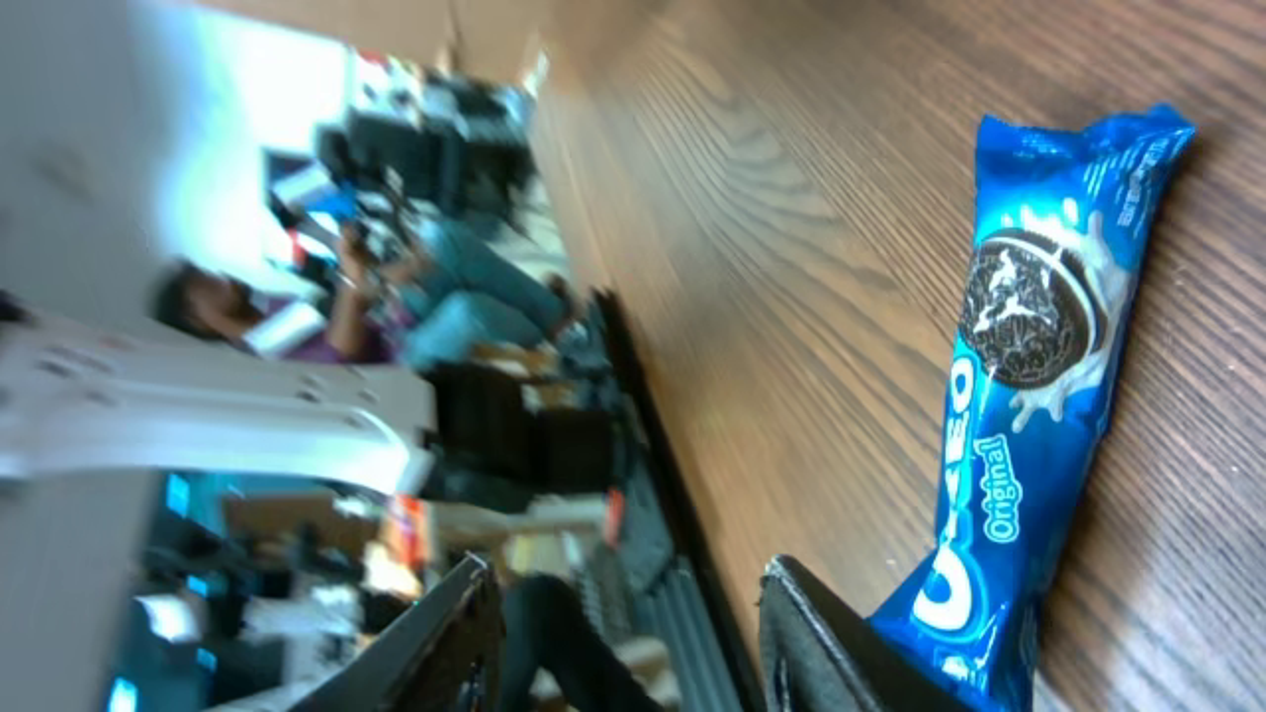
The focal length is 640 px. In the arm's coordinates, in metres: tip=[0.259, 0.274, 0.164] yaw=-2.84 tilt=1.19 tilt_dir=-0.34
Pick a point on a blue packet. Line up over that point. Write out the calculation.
Blue packet: at (1071, 184)
Going straight down, the gripper lands at: (1216, 532)
Gap right in the picture ≈ -0.006 m
Gap up in the picture ≈ 0.094 m
Picture right, in the arm's axes = (cos(yaw), sin(yaw)) = (cos(-2.84), sin(-2.84)) = (-0.955, -0.297)
Picture up, in the arm's axes = (-sin(yaw), cos(yaw)) = (0.297, -0.955)
Move = gap right · picture right + gap up · picture up = -0.006 · (-0.955, -0.297) + 0.094 · (0.297, -0.955) = (0.034, -0.088) m
New position = tip + move = (0.259, 0.274) + (0.034, -0.088) = (0.293, 0.186) m
Distance to move = √(0.034² + (-0.088)²) = 0.094 m
Lined up to begin with (within 0.02 m)? 0.094 ≥ 0.02, so no
